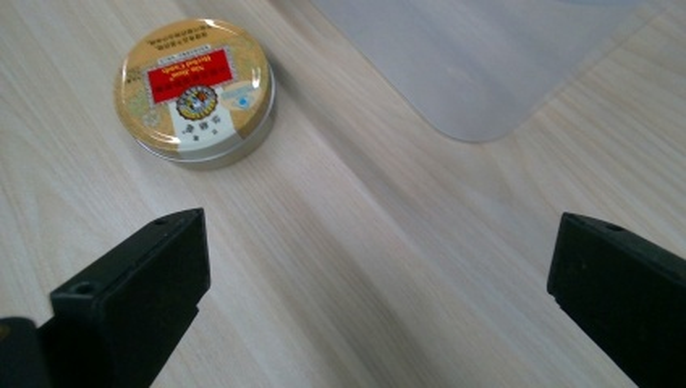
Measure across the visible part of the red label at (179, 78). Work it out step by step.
Real size: about 3.6 cm
Edges: (150, 88), (228, 64)
Size in pixels = sqrt((228 - 150)^2 + (88 - 64)^2) = 82 px
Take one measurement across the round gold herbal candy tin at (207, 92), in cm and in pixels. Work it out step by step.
Real size: about 7.0 cm
Edges: (115, 92), (274, 92)
Size in pixels = 274 - 115 = 159 px
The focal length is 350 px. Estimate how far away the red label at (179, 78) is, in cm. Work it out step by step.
Distance from the camera = focal length * real size / size in pixels = 350 * 3.6 / 82 = 15.4 cm
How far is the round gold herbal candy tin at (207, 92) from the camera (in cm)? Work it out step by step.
Distance from the camera = focal length * real size / size in pixels = 350 * 7.0 / 159 = 15.4 cm
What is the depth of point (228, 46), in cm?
16.2
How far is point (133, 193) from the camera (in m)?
0.17
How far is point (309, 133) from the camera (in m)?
0.17
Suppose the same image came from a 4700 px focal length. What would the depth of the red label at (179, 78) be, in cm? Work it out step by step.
Distance from the camera = focal length * real size / size in pixels = 4700 * 3.6 / 82 = 206.3 cm
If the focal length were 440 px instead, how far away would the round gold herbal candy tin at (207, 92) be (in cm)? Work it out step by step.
Distance from the camera = focal length * real size / size in pixels = 440 * 7.0 / 159 = 19.4 cm
